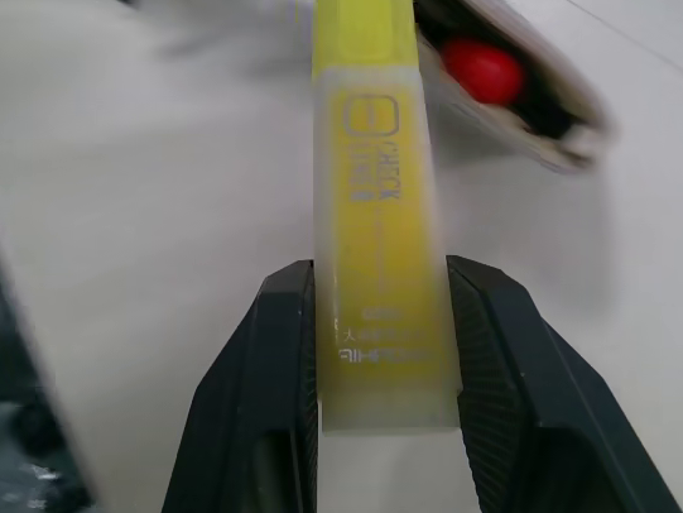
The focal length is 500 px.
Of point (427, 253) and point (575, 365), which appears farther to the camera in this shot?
point (427, 253)

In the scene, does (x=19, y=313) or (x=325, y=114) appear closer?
(x=325, y=114)

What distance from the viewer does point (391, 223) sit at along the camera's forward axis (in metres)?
0.09

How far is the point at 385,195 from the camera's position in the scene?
9.4cm

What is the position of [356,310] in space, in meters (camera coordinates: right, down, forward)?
(0.003, 0.009, 0.084)

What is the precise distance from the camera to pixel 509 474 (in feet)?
0.21

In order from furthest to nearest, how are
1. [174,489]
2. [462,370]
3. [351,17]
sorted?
[351,17] > [462,370] > [174,489]

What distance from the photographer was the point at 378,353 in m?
0.08

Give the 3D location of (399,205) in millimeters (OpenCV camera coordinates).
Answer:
(11, -10, 93)

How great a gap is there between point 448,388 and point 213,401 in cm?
3.7

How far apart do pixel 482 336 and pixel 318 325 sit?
27 mm

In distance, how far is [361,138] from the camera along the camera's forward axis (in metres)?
0.10

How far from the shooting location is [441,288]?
0.09 m

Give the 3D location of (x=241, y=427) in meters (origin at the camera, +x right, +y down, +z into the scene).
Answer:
(-0.012, 0.020, 0.060)

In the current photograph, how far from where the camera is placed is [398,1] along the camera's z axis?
0.389ft

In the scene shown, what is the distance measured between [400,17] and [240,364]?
0.300 ft

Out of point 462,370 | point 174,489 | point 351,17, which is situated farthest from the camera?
point 351,17

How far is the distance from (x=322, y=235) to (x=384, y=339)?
23 mm

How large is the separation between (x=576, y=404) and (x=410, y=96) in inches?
2.76

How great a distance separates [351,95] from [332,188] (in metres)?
0.02

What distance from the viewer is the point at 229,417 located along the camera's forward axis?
6.1 cm

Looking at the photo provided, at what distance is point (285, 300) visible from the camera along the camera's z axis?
78 mm
